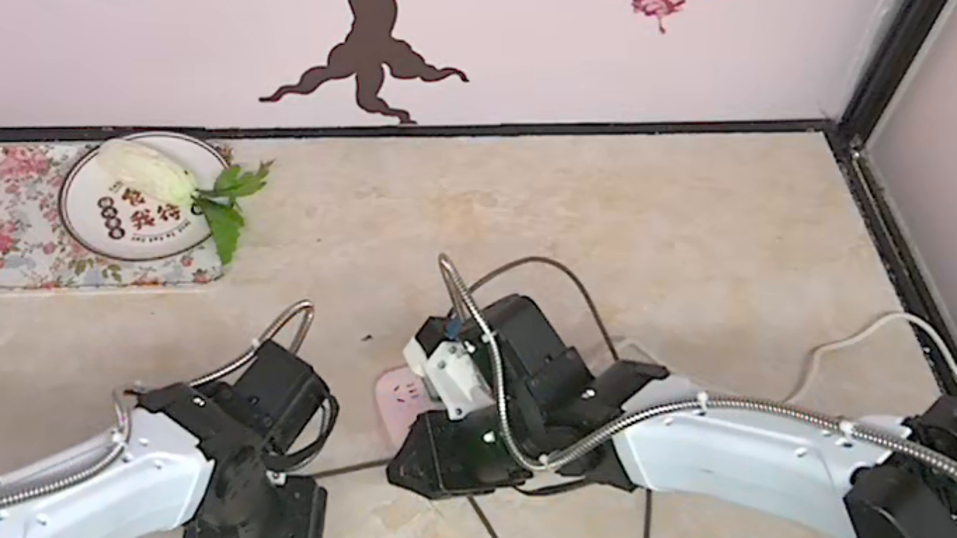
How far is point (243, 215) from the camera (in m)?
1.140
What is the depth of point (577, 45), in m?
1.214
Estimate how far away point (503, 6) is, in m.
1.170
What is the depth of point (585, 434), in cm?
64.8
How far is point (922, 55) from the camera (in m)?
1.157
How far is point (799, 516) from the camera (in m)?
0.554
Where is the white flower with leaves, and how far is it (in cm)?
(157, 166), 112.6 cm
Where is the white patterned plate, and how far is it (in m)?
(132, 197), 1.158 m
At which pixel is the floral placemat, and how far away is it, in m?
(13, 235), 1.133 m
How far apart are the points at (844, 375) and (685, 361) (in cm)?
15.6
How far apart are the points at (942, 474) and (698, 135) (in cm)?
81.3
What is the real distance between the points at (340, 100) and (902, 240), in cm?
68.2
